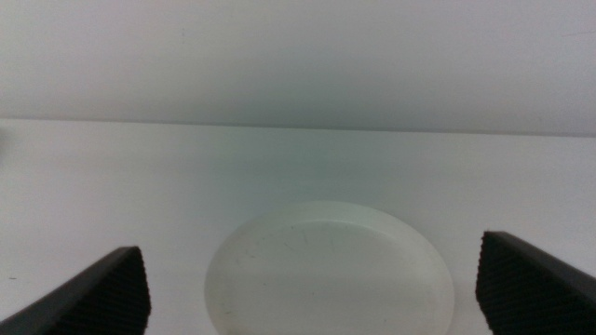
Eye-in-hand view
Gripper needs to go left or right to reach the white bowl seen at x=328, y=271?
right

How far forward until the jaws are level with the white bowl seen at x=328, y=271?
~196mm

